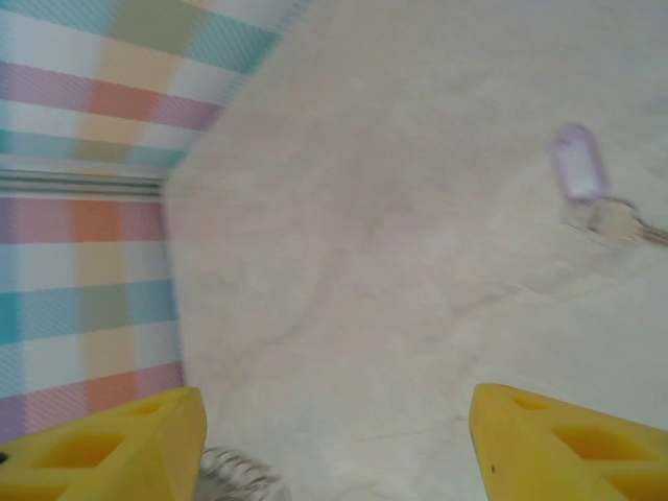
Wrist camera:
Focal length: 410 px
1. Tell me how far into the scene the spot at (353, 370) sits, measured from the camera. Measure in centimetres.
The depth is 40.2 cm.
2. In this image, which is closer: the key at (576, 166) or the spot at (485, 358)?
The key at (576, 166) sits closer.
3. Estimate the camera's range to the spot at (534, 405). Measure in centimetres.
7.9 cm or so.
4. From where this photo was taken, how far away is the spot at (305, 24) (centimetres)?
I'd estimate 44.0 cm.
